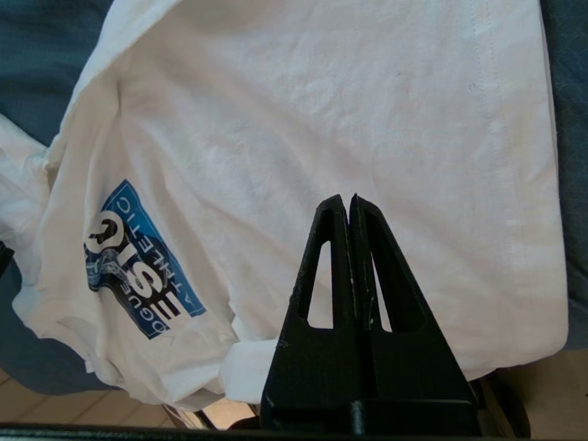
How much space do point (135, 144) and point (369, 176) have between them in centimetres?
19.0

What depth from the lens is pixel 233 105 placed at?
258mm

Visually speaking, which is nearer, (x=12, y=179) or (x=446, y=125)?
(x=446, y=125)

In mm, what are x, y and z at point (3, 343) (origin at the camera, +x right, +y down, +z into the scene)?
(-492, 210, 686)

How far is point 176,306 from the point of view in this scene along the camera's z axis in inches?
15.55

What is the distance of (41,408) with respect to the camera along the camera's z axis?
135.1cm

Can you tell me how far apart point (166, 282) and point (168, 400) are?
0.592ft

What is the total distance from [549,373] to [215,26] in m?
0.981

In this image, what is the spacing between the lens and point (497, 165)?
0.636 ft

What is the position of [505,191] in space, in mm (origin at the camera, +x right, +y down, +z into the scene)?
(109, -15, 197)

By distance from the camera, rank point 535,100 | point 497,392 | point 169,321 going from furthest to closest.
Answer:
point 497,392, point 169,321, point 535,100

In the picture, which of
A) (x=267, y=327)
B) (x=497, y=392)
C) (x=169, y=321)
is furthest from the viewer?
(x=497, y=392)

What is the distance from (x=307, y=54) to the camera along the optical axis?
22.4 cm

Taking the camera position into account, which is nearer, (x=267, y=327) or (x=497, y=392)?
(x=267, y=327)

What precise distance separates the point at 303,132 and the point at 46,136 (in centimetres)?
30.1

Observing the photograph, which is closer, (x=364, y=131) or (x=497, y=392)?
(x=364, y=131)

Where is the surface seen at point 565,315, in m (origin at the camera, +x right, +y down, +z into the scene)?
(0.155, 0.054, 0.216)

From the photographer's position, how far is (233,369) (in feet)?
1.113

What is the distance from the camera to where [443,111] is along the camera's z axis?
0.648ft

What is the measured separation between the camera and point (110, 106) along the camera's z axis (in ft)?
1.010

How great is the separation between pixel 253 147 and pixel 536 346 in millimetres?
222

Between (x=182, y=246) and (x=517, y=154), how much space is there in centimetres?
25.2

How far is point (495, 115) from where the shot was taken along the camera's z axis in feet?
0.608
